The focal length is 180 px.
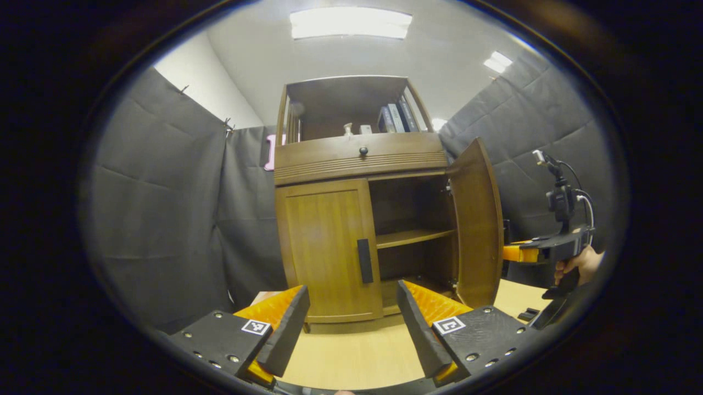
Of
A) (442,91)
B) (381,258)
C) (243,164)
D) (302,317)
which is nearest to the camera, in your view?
(302,317)

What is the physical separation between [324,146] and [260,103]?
261.4 centimetres

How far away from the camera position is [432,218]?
688 millimetres

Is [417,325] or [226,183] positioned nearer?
[417,325]

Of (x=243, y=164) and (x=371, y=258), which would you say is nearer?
(x=371, y=258)

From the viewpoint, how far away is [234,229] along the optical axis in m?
0.933

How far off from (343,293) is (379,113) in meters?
1.063

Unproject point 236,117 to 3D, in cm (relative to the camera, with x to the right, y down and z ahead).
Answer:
(-150.4, -122.5, 171.1)

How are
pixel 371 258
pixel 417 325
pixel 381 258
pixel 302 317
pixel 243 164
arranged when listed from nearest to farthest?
pixel 417 325
pixel 302 317
pixel 371 258
pixel 381 258
pixel 243 164

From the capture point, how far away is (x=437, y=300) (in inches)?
4.08

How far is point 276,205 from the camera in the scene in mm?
503

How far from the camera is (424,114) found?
0.610 m

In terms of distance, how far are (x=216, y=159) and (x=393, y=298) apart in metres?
1.453

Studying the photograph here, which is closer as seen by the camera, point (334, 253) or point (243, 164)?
point (334, 253)

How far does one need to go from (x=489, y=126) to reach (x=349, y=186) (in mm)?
1273

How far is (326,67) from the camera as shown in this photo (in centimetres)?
162.7

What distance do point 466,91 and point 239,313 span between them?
319.9 cm

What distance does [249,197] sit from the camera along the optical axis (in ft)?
3.410

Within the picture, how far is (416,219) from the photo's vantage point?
0.863 m

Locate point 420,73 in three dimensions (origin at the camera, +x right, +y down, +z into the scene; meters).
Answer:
(0.975, -1.996, 1.684)

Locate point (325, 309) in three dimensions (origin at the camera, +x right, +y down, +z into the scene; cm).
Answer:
(-8.2, 41.1, 47.2)

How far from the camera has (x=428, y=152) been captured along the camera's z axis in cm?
55.2

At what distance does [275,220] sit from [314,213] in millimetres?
675
